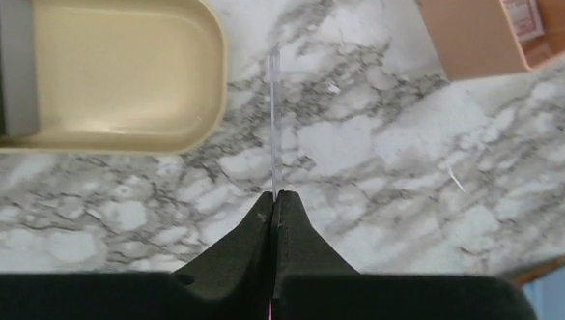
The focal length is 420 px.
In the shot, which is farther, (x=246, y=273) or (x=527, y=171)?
(x=527, y=171)

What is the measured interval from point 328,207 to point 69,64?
207 millimetres

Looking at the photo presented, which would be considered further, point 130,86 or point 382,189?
point 382,189

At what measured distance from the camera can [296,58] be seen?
302 mm

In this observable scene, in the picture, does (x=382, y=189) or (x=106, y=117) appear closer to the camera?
(x=106, y=117)

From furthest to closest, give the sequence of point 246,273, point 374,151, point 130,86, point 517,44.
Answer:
point 374,151
point 130,86
point 517,44
point 246,273

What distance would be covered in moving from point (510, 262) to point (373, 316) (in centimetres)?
36.6

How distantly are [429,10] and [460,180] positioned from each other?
0.133 m

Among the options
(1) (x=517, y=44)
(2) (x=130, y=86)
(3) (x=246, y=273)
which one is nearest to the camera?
(3) (x=246, y=273)

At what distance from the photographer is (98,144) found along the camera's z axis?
28.8 centimetres

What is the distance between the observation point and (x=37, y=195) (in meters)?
0.292

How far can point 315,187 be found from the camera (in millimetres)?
314

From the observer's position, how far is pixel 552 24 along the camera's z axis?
29.7 cm

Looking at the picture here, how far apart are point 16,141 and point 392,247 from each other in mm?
275

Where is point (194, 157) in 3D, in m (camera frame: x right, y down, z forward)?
(-0.062, -0.002, 0.302)

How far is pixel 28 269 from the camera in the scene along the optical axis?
0.297 metres

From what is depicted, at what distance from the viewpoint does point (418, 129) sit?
1.046 feet

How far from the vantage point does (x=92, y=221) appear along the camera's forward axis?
11.76 inches

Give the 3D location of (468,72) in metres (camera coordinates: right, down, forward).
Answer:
(0.131, -0.062, 0.286)

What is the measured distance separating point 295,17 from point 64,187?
0.658 ft

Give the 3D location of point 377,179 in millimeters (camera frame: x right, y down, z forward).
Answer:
(73, 15, 319)

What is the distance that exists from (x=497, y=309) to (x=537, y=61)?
267mm

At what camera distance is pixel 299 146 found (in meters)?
0.310
